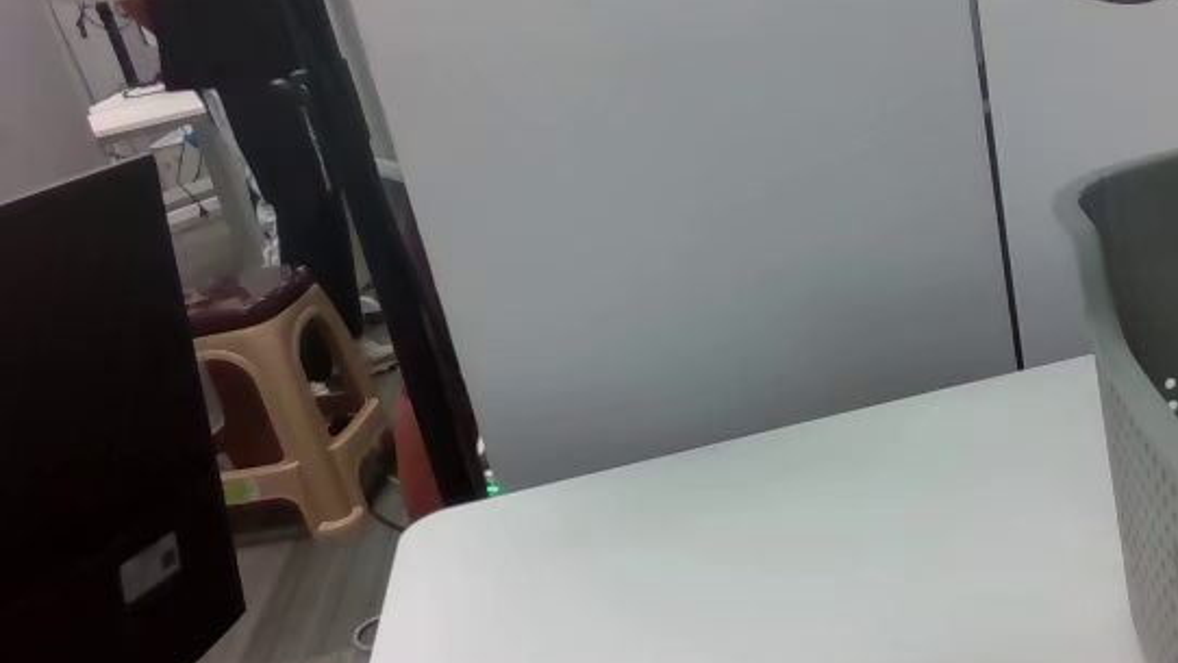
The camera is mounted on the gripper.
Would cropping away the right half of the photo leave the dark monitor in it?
yes
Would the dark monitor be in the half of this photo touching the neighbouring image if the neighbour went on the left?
yes
